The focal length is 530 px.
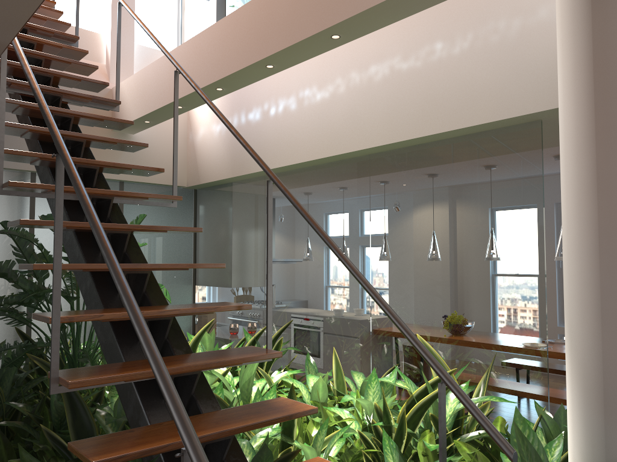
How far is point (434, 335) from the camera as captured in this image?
3229 millimetres

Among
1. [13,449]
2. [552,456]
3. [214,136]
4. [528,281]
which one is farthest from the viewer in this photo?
[214,136]

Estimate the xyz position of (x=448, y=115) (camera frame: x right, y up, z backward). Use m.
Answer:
(0.80, 0.66, -3.04)

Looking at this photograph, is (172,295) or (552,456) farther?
(172,295)

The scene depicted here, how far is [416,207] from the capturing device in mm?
3368

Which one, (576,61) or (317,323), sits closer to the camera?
(576,61)

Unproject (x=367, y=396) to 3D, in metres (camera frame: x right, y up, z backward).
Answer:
(0.30, -0.84, -2.70)

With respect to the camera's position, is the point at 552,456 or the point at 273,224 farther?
the point at 273,224

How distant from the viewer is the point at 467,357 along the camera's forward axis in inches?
120

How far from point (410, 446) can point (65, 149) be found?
6.39 feet

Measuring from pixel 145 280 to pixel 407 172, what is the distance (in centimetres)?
191

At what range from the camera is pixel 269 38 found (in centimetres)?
307

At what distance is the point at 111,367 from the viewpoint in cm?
171

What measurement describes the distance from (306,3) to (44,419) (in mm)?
2452

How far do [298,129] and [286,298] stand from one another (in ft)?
4.42

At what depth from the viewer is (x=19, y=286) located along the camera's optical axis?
327cm

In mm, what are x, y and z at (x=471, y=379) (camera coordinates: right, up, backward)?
(925, -843, -3031)

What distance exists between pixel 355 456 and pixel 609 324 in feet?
4.68

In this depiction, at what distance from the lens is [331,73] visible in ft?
12.4

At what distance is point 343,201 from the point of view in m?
3.85

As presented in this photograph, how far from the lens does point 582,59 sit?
171cm

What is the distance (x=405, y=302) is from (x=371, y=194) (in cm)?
77

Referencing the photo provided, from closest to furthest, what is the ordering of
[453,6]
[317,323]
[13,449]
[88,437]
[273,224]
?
[88,437] → [13,449] → [453,6] → [317,323] → [273,224]
